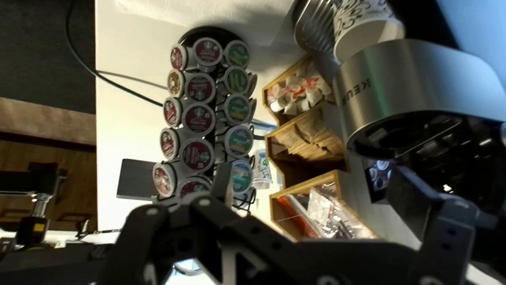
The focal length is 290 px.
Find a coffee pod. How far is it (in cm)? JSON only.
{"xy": [199, 120], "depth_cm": 43.1}
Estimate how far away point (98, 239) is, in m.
2.574
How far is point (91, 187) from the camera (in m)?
2.597
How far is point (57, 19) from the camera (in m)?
1.491
